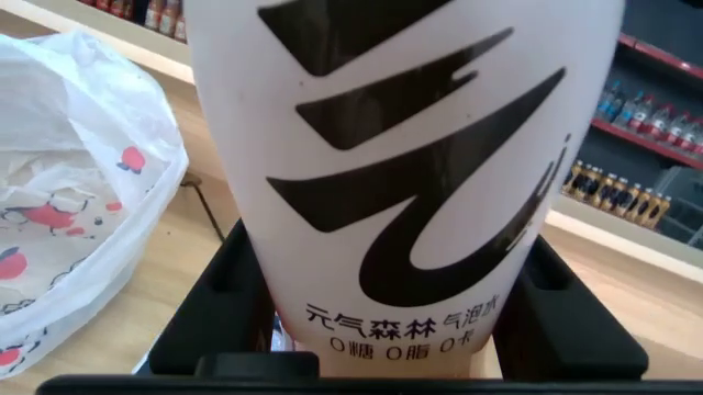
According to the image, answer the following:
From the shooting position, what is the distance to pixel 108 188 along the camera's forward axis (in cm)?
43.2

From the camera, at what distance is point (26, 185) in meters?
0.393

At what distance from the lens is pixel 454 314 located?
71mm

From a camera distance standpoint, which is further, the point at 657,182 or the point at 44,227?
the point at 657,182

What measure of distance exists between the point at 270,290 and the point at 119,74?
32.1 centimetres

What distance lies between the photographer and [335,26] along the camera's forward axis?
0.042 metres

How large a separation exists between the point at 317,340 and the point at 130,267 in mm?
279

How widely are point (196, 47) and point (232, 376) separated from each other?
0.170ft

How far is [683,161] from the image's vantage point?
6.014 feet

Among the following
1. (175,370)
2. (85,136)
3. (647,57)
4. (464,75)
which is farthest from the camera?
(647,57)

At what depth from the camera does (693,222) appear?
2.082 m

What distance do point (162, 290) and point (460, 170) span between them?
0.360 metres

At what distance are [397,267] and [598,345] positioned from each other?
0.041 m

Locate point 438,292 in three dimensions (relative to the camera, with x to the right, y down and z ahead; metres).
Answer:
(0.017, 0.017, 0.066)

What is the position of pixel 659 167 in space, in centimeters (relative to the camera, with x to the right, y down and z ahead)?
(164.1, -16.4, 188.3)

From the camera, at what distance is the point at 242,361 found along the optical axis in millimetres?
62

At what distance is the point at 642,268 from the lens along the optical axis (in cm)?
53.2

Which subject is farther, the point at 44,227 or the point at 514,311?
the point at 44,227

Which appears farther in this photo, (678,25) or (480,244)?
(678,25)

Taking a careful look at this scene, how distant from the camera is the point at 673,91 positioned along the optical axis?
5.678 feet

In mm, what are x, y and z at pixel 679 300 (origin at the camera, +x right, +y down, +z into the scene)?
(509, 156, 551)

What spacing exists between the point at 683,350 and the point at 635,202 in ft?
4.464

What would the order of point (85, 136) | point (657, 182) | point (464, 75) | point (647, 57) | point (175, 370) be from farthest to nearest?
point (657, 182)
point (647, 57)
point (85, 136)
point (175, 370)
point (464, 75)
